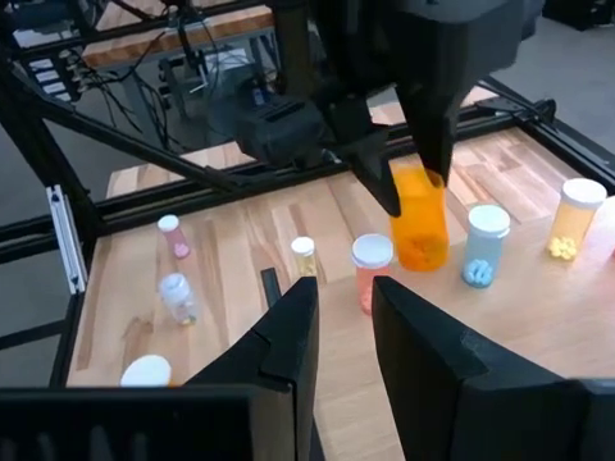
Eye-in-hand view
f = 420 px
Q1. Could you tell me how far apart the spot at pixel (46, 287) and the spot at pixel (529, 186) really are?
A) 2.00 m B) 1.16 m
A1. A

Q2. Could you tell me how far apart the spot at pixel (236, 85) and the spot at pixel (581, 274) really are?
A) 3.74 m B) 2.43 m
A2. B

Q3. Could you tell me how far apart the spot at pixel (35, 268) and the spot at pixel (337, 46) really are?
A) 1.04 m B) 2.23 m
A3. B

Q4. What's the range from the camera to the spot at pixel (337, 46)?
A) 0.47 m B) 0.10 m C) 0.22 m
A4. C

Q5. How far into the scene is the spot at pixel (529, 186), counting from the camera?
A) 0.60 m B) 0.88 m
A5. A

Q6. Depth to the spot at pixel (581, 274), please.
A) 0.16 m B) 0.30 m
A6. B

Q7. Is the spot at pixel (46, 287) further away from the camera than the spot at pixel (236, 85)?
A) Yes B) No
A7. B

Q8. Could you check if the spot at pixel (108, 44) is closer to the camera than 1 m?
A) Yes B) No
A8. B

